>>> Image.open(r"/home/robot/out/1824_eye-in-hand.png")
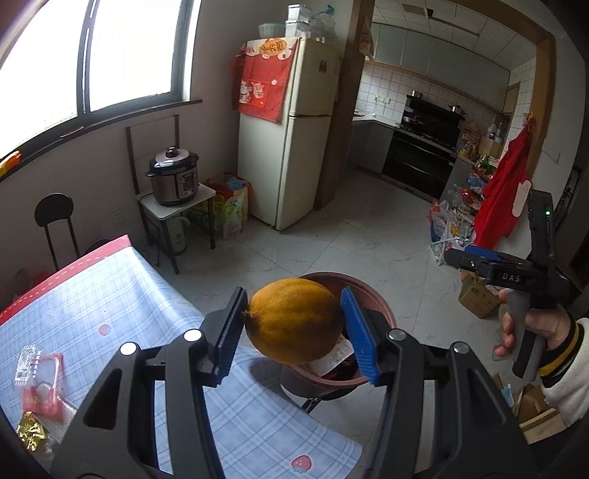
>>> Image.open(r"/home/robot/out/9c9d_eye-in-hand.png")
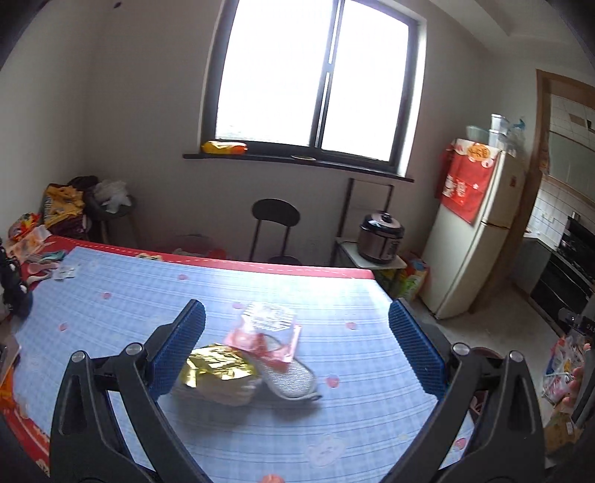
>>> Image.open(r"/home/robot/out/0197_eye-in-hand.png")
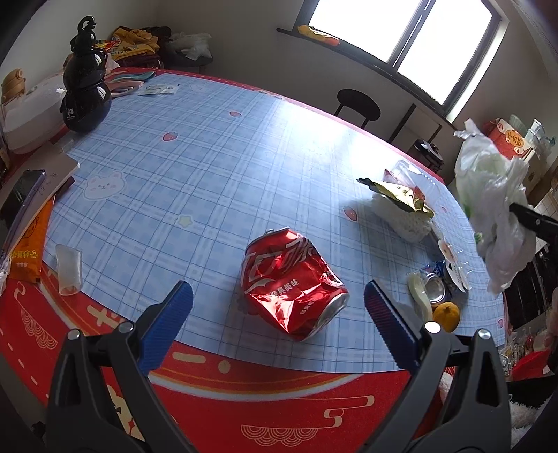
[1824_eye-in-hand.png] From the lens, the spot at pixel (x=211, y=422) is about 0.20 meters away.
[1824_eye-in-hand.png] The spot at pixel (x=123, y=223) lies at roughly 1.15 meters from the camera.
